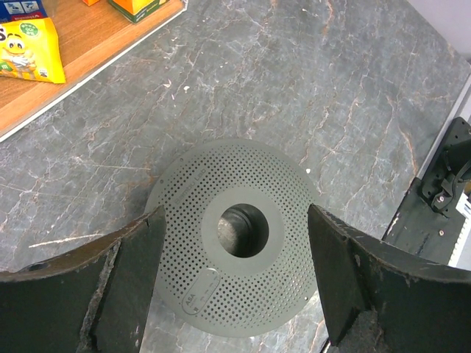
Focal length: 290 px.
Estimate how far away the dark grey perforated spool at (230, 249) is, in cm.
28.7
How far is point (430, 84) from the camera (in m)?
0.542
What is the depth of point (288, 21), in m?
0.473
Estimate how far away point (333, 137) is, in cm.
44.1
